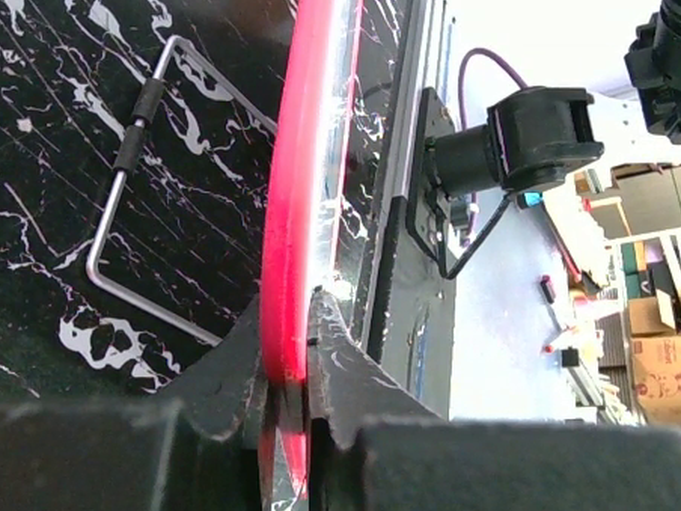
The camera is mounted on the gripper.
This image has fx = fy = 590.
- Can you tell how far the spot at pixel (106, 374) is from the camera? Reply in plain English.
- The distance from the camera to the spot at pixel (106, 374) is 24.7cm.
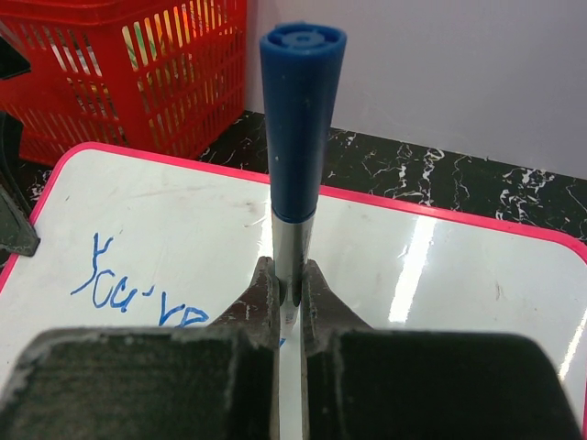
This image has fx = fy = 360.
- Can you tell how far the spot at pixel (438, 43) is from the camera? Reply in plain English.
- The distance from the camera to the spot at pixel (438, 43) is 47.3cm.
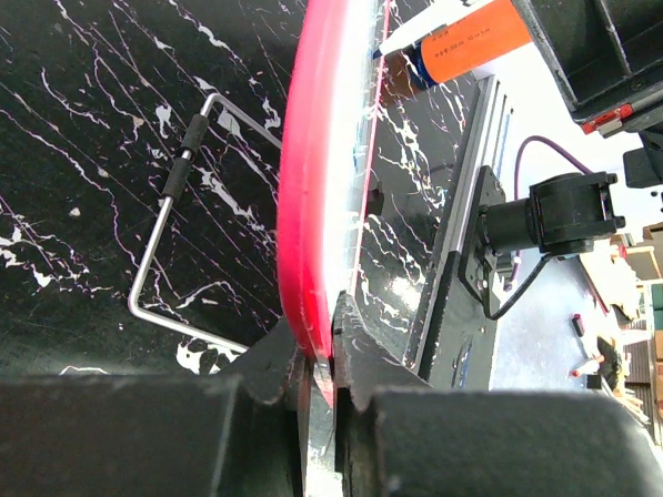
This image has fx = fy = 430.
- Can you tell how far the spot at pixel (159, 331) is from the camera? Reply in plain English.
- The distance from the camera to the spot at pixel (159, 331) is 23.7cm.
